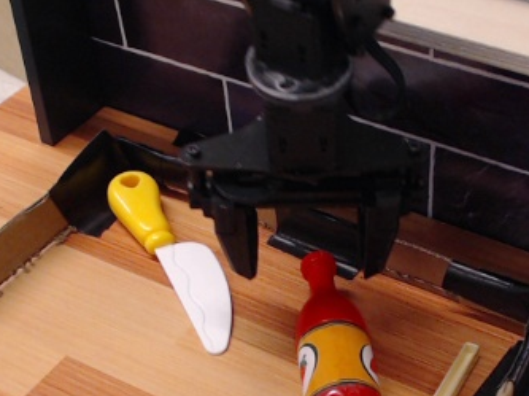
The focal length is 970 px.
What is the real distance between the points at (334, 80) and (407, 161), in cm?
5.5
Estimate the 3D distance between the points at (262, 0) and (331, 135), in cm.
6.2
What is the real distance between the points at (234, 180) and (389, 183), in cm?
6.7
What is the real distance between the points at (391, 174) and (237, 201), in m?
0.066
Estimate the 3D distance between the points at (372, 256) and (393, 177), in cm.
4.2
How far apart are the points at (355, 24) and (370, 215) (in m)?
0.091
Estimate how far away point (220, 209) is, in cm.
40.6
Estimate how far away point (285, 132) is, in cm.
37.8
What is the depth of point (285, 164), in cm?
39.2
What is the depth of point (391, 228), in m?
0.419
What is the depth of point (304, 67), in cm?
35.1
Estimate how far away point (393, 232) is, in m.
0.422
